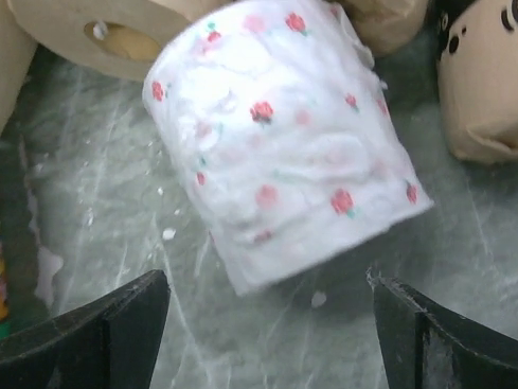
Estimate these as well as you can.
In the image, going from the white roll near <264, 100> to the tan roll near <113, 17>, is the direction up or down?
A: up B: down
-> A
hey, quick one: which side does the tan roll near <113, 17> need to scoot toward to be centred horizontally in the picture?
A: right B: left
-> A
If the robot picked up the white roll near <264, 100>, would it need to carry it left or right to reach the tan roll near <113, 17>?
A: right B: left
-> B
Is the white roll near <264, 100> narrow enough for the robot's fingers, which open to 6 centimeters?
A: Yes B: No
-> B
